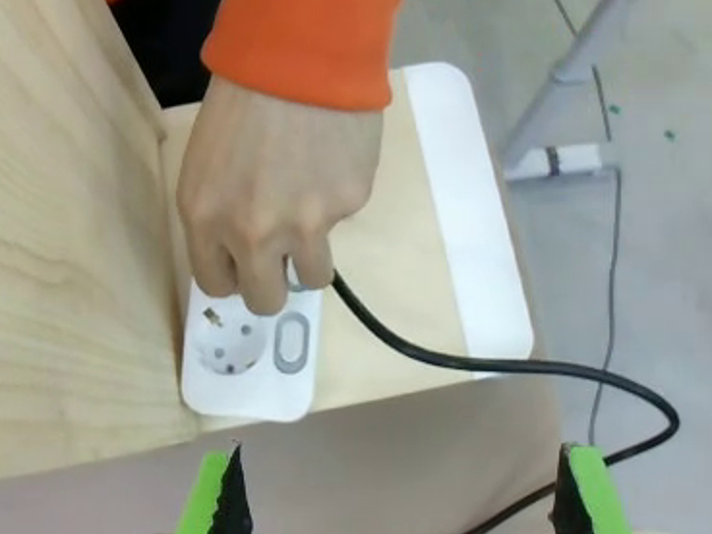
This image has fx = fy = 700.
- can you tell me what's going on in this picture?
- a person's hand is reaching down to a white power strip with a black cable on a light wooden surface, with green-tipped gripper fingers at the bottom edge.
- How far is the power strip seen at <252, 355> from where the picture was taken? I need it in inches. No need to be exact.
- 14 in
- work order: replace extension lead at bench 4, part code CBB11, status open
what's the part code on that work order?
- the part code is CBB11.
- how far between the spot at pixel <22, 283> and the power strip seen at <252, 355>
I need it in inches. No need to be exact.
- 7 in
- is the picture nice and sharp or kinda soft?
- it's kinda soft and a bit blurry, with fine details smoothed out.
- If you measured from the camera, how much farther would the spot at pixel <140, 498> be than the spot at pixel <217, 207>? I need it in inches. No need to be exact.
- 6 in
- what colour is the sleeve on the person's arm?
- the sleeve is orange.
